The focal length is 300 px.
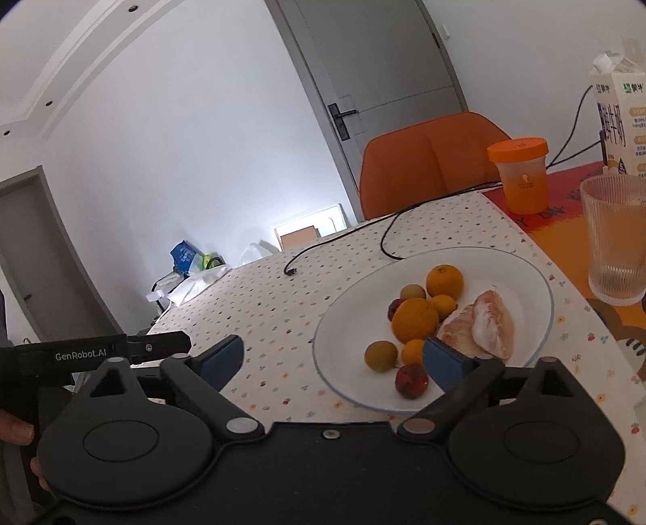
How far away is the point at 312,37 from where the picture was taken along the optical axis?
1401 mm

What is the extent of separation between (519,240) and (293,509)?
0.377m

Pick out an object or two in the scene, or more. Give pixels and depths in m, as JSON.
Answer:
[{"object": "white plate", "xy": [537, 283], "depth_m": 0.204}]

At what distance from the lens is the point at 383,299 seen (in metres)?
0.312

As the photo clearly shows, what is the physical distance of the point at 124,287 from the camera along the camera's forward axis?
227.9cm

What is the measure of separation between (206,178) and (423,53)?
5.225 ft

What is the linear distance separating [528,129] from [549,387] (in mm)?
1289

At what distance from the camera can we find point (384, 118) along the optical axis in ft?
5.211

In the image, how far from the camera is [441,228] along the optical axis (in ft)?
1.507

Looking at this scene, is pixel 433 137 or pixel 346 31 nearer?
pixel 433 137

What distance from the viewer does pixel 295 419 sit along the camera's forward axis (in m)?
0.231

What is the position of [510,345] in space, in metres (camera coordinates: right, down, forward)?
(0.130, 0.057, 0.188)

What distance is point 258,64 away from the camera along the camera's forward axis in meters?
1.497

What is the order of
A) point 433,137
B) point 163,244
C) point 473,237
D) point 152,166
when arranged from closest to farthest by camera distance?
1. point 473,237
2. point 433,137
3. point 152,166
4. point 163,244

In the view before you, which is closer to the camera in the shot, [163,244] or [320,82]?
[320,82]

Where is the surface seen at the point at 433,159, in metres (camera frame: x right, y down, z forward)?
(0.283, -0.299, 0.769)

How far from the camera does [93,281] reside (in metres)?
2.285

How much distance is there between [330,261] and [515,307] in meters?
0.343
